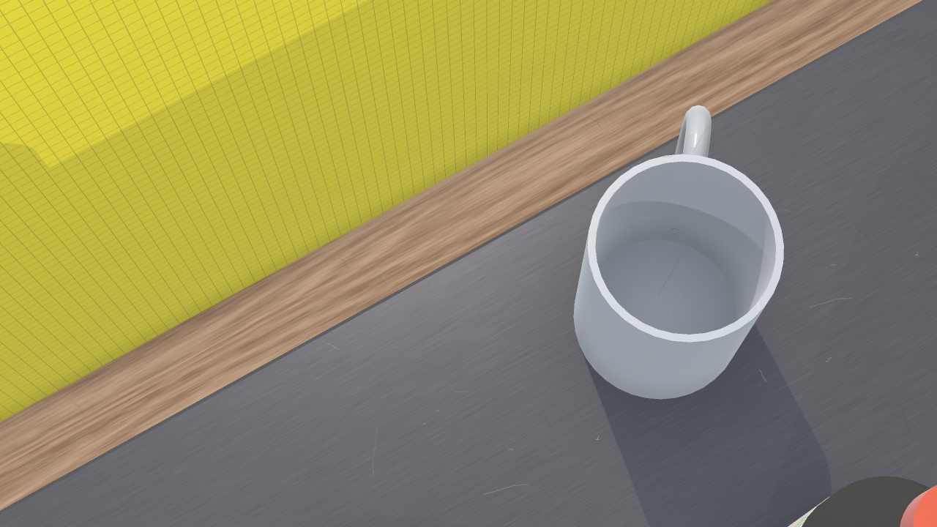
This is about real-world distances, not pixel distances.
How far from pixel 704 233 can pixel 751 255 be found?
0.126 feet

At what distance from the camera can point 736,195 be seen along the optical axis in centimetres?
66.0

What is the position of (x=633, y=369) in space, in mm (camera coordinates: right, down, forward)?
(68, 44, 691)

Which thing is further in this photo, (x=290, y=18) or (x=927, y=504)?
(x=290, y=18)

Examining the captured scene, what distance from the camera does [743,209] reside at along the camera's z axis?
0.67 metres

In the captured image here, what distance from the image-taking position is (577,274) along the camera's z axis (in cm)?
74.9

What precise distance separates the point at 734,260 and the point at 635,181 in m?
0.08

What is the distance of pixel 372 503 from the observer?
0.72 meters

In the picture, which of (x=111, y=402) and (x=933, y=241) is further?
(x=111, y=402)

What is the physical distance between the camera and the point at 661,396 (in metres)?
0.73

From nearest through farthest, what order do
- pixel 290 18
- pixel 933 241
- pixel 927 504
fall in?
pixel 927 504
pixel 933 241
pixel 290 18

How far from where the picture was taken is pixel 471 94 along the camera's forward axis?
141.3cm

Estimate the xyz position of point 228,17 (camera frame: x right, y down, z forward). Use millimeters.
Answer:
(-151, -155, 1055)

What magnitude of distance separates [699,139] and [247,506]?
249mm

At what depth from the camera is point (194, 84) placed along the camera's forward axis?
111.5 centimetres

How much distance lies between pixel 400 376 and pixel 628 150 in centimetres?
87.9

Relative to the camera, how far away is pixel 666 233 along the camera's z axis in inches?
29.05

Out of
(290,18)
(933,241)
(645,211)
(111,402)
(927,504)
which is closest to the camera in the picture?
(927,504)

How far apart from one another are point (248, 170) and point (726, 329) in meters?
0.73

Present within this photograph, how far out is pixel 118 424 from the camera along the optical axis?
4.974 feet

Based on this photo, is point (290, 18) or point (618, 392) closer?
point (618, 392)

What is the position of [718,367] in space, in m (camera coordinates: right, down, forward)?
(0.105, 0.044, 0.702)

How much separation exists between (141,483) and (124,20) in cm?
36.1
